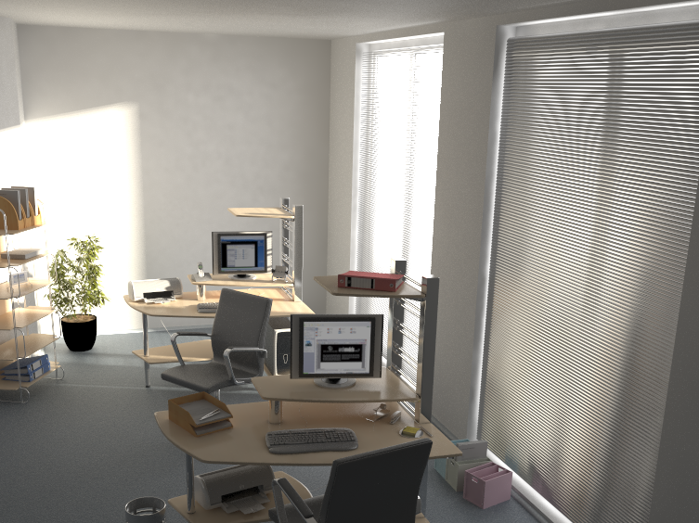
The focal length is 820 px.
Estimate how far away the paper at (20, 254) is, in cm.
671.8
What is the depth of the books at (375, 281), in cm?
456.4
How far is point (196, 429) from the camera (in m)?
4.47
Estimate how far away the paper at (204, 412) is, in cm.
449.1
